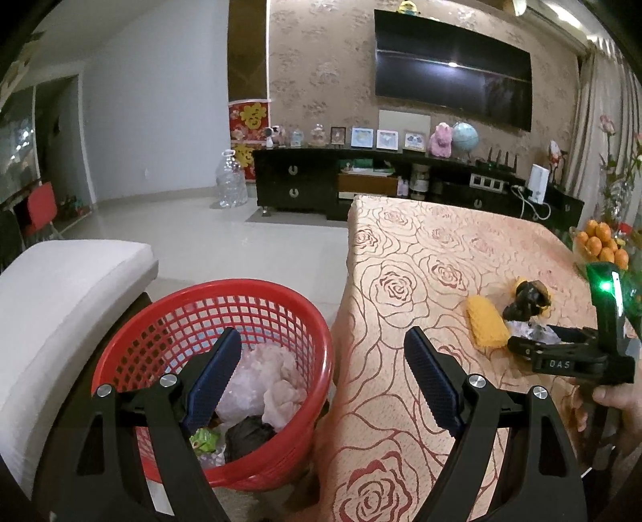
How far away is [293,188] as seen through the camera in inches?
55.98

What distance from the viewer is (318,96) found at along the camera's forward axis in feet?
4.789

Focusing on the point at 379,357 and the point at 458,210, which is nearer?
the point at 379,357

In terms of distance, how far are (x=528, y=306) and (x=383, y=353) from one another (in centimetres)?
22.0

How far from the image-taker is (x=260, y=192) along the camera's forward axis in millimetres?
1460

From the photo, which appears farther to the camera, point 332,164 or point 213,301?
point 332,164

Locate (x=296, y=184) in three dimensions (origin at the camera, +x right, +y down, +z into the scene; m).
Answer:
(-0.145, -0.487, 1.408)

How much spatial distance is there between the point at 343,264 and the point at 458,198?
0.791m

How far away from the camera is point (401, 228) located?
49.6 cm

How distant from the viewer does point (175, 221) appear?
1.599 m

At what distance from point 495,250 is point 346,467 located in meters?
0.489

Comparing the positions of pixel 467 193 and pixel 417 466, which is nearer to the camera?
pixel 417 466

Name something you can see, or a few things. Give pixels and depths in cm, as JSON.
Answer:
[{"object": "table", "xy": [401, 257], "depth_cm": 39.9}, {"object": "red basket", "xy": [322, 355], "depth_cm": 15.5}]

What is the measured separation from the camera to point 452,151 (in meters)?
1.252

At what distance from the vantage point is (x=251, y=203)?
1.792m

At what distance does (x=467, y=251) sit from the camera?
0.420 metres

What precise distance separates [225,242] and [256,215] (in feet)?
1.266

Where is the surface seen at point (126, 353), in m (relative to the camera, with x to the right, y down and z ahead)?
(-0.190, 0.084, 0.175)
